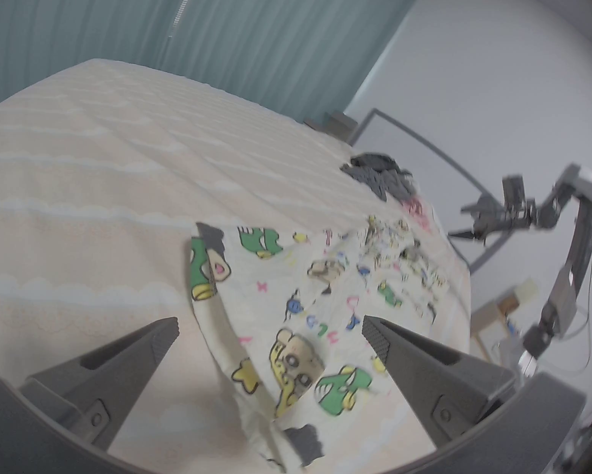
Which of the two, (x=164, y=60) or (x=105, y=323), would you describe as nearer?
(x=105, y=323)

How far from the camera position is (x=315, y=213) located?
334 mm

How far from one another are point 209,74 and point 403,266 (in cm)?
148.1

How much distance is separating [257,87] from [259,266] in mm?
1576

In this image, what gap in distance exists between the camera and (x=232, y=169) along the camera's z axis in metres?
0.29

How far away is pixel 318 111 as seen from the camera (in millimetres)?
1687

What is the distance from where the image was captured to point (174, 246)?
0.473 ft

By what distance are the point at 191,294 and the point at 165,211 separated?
3.49 inches

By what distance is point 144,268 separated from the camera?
117mm

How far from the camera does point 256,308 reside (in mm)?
117

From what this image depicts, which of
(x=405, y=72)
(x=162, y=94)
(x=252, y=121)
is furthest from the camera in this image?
(x=405, y=72)

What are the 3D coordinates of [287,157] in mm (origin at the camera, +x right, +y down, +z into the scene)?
(-19, -206, 487)

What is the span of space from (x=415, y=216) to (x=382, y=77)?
150.5 centimetres

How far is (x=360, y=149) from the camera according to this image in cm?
168.5

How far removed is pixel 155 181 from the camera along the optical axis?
6.84 inches

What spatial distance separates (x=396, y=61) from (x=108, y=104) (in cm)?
221.2

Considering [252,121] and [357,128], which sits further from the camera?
[357,128]

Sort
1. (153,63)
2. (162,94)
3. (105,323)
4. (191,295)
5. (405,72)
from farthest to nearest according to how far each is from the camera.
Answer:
(405,72)
(153,63)
(162,94)
(191,295)
(105,323)

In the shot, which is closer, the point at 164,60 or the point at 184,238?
the point at 184,238

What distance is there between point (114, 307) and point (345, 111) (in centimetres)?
226.1

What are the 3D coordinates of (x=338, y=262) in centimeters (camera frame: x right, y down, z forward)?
(4.5, 2.7, 20.6)

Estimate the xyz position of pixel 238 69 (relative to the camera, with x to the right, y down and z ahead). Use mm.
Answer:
(-364, -1146, 1026)

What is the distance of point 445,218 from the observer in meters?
1.23
